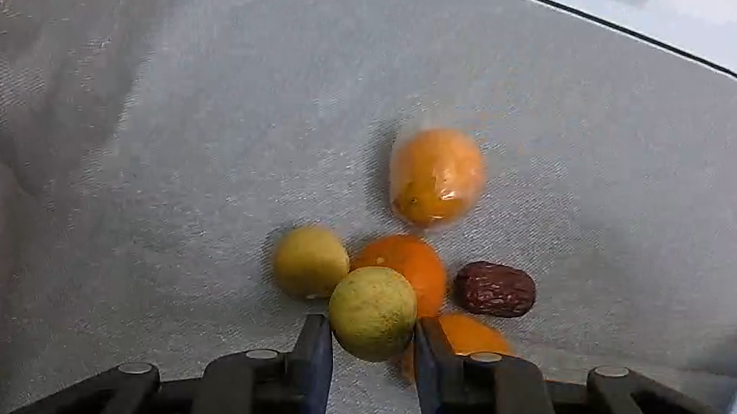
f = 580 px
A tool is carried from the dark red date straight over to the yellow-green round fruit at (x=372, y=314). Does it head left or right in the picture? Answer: left
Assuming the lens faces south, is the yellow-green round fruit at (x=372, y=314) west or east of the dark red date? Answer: east
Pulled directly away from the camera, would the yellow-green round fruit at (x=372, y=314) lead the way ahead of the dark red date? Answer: no
